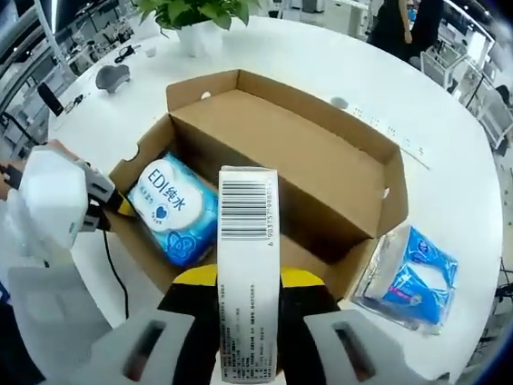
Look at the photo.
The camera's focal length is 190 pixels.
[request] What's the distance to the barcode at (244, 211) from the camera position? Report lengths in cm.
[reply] 8.4 centimetres
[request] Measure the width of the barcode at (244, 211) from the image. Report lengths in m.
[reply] 0.021 metres
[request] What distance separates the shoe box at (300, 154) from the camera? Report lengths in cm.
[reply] 20.4 centimetres
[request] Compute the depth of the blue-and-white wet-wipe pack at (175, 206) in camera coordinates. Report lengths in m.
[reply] 0.203 metres
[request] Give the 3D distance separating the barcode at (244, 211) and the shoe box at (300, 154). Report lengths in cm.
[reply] 14.3 centimetres
